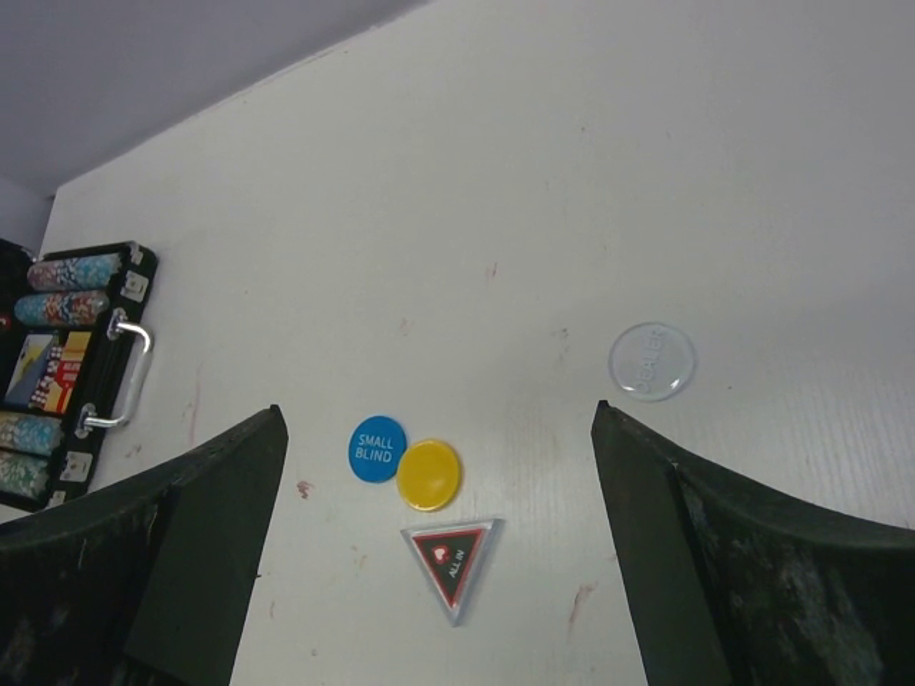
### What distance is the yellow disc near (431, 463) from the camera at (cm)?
About 39.6 cm

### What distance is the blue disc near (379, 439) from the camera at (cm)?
About 42.2 cm

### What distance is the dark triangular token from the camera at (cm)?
About 36.4 cm

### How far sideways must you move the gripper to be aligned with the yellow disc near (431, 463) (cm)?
1.5 cm to the left

